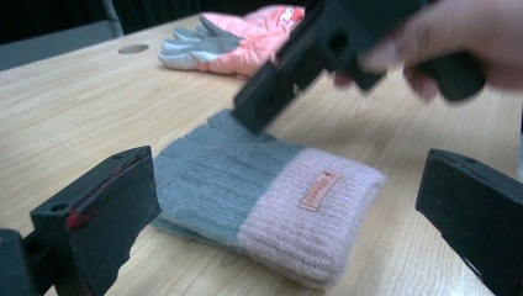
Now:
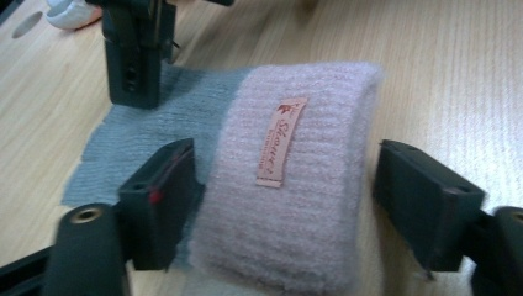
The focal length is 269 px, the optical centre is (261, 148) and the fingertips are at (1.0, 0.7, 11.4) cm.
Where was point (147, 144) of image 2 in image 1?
[223, 162]
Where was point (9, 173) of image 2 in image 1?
[83, 140]
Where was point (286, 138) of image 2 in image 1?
[326, 188]
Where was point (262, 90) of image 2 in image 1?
[314, 160]
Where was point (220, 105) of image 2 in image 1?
[283, 158]
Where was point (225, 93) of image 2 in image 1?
[288, 153]
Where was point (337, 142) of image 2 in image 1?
[354, 200]
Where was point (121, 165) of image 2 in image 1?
[196, 167]
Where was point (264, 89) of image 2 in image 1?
[315, 160]
